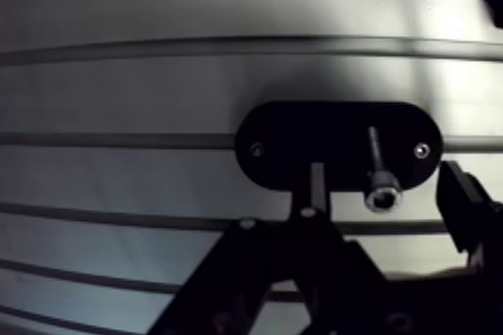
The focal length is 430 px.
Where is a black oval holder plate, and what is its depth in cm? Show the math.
Location: (297, 133)
Edges: (235, 146), (441, 146)
Size in the image = 441 - 235 = 206 px
Actual size: about 10.3 cm
Depth = focal length * actual size / size in the image = 430 * 10.3 / 206 = 21.5 cm
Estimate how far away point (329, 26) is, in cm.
20.3
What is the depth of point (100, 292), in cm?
25.8
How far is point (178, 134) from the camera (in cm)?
22.7
